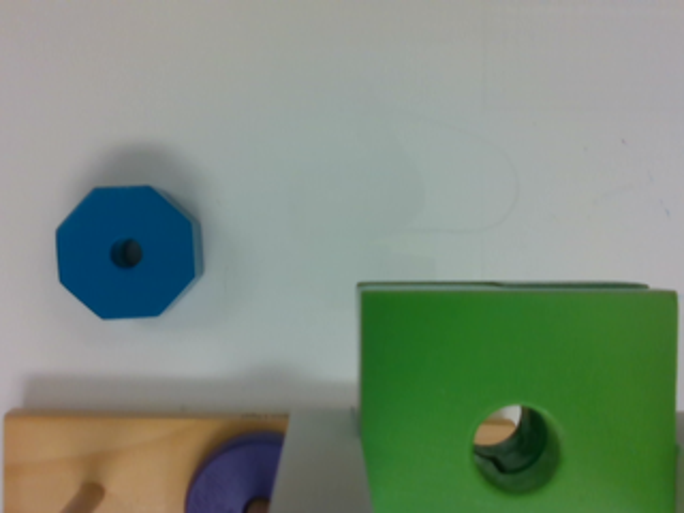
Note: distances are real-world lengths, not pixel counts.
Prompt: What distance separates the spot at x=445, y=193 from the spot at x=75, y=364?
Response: About 23.3cm.

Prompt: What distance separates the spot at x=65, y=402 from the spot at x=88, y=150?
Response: About 14.4cm.

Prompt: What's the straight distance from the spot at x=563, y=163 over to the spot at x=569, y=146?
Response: About 1.0cm.

